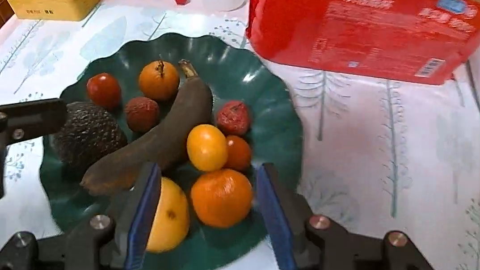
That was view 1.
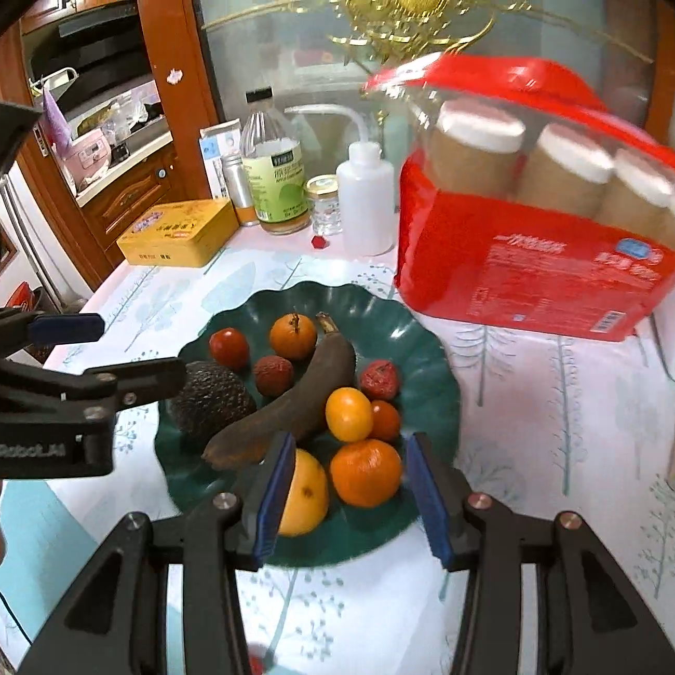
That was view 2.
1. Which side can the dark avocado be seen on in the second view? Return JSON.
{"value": "left"}
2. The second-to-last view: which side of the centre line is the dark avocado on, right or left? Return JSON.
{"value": "left"}
